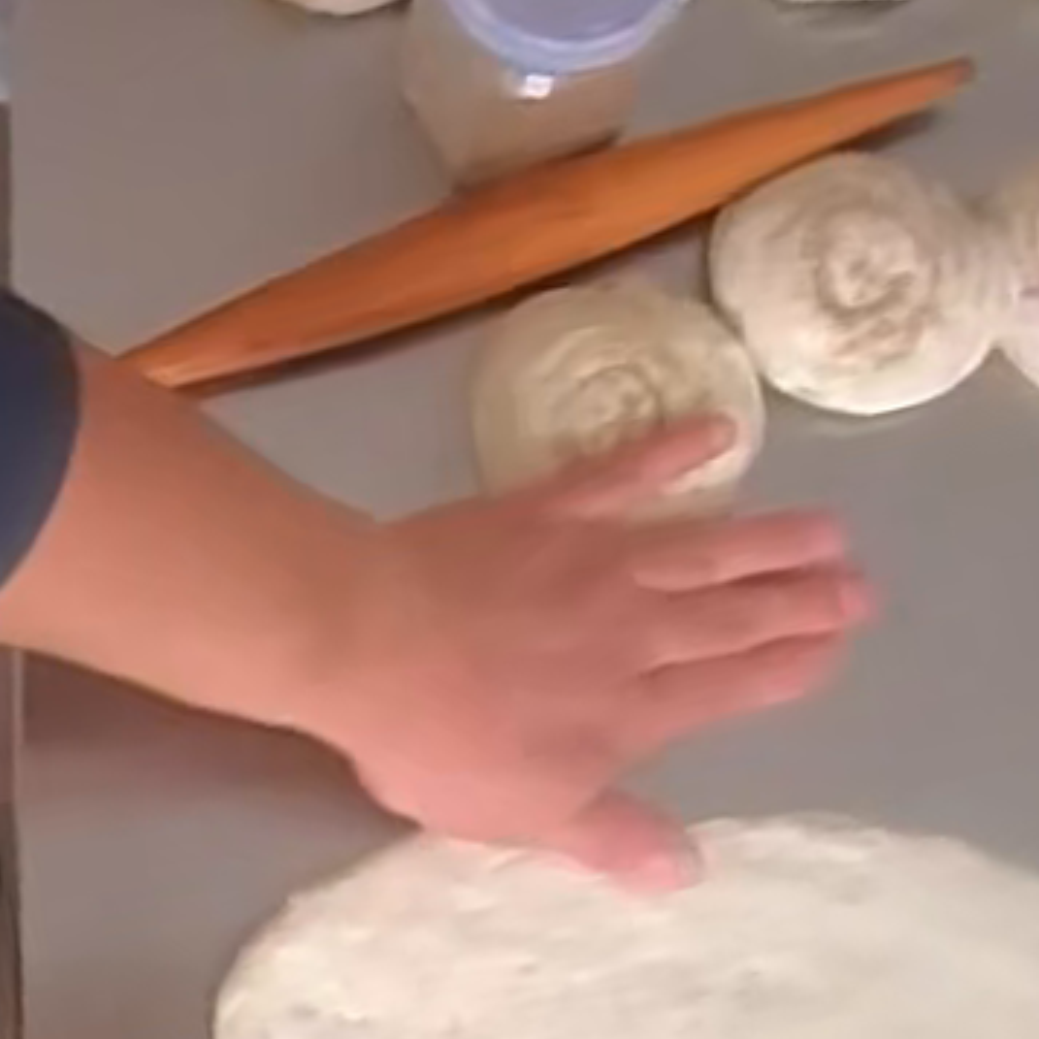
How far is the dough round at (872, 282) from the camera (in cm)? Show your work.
Edges: (707, 278), (1001, 278)
Physical size ≈ 9.2 cm
Size in the image = 1001 − 707 = 294 px
Focal length ≈ 2070 px
Depth = focal length × physical size ÷ size in the image = 2070 × 9.2 ÷ 294 = 64.8 cm
